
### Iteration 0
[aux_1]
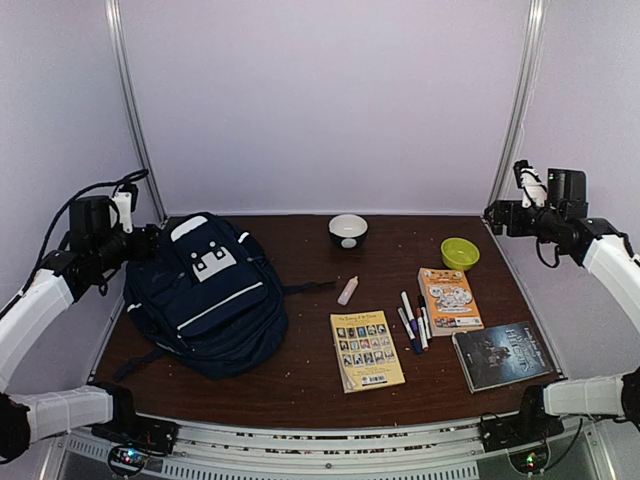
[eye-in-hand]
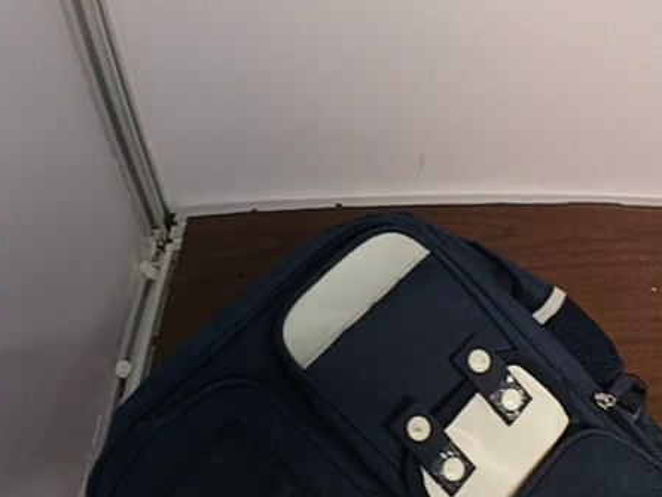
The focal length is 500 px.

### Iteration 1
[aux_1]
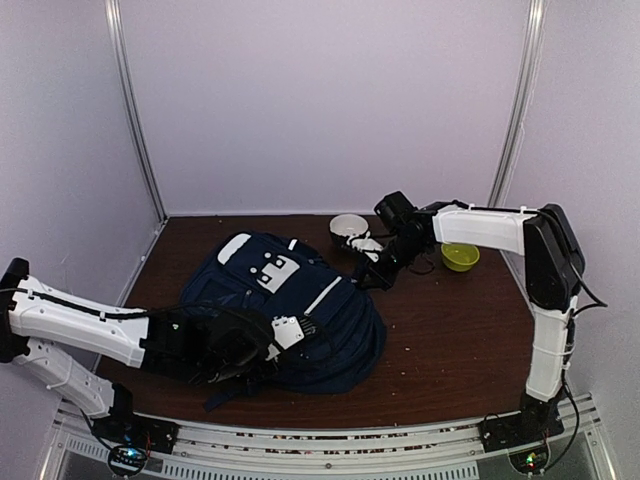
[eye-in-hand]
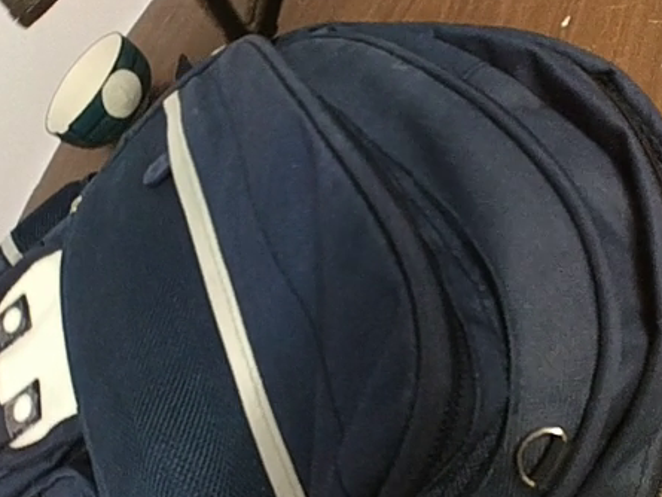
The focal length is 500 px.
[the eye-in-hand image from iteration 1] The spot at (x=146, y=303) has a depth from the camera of 151 millimetres.
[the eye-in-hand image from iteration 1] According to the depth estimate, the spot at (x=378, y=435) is 94 millimetres from the camera.
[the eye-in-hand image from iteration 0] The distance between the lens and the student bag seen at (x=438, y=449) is 263 millimetres.
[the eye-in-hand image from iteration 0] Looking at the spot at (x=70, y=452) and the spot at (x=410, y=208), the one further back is the spot at (x=410, y=208).
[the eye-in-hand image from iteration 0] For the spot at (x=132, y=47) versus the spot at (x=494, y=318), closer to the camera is the spot at (x=494, y=318).
